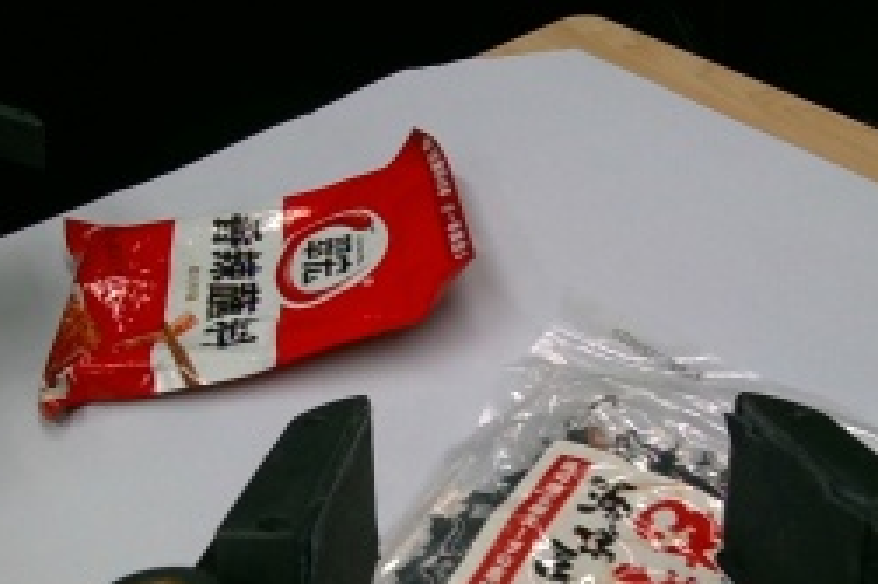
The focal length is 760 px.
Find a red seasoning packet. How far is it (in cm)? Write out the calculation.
Position in the image: (211, 298)
Opposite edges: (61, 324), (464, 218)
Span in pixels = sqrt((464 - 61)**2 + (324 - 218)**2) = 417 px
Actual span ~ 20.1 cm
Distance = focal length * actual span / span in pixels = 760 * 20.1 / 417 = 36.6 cm
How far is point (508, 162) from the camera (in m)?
0.457
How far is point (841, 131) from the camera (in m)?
0.470
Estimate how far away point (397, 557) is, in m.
0.266
